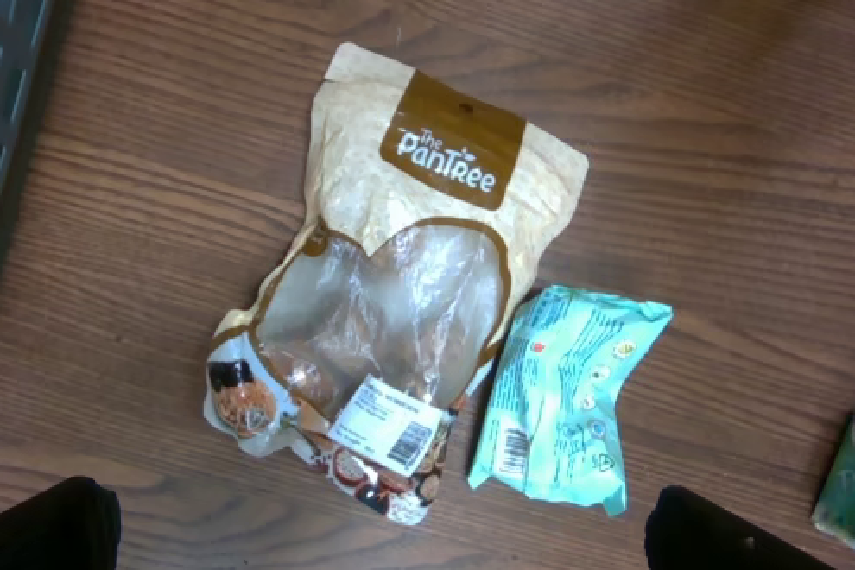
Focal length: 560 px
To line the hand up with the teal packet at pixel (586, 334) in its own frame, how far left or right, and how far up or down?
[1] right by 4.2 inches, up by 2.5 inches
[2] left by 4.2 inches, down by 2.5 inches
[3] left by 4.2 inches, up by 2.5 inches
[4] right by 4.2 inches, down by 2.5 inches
[4] right by 4.2 inches, down by 2.5 inches
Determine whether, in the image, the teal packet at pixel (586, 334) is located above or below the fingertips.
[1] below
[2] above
[2] above
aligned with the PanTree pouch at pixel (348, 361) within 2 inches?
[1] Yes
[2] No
[2] No
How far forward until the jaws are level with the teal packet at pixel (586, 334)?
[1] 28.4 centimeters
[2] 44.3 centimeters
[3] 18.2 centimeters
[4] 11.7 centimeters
[3] 18.2 centimeters
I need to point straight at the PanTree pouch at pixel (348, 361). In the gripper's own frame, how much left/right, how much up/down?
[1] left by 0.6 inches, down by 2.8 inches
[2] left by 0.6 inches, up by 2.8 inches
[1] left by 0.6 inches, down by 2.8 inches
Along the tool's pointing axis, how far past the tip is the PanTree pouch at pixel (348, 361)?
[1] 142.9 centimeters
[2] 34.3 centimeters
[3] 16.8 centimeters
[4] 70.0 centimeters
[3] 16.8 centimeters
